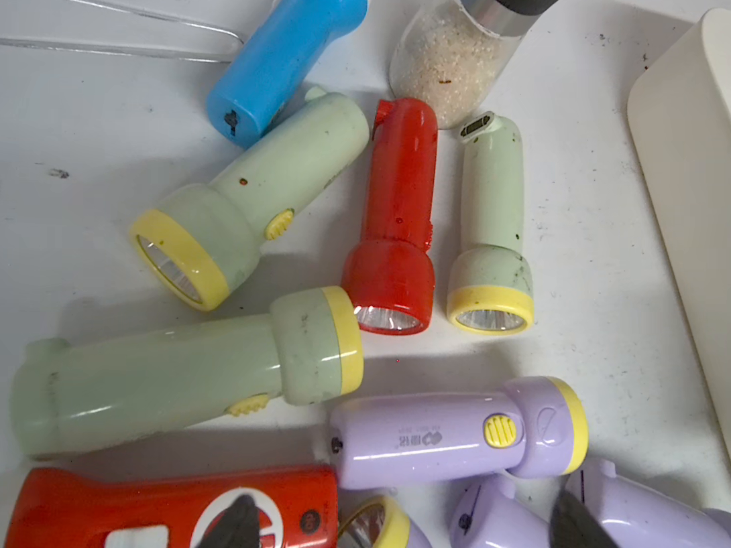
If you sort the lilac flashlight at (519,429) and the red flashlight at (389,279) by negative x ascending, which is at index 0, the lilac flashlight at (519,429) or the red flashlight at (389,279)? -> the lilac flashlight
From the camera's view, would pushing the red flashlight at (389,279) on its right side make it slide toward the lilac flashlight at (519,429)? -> no
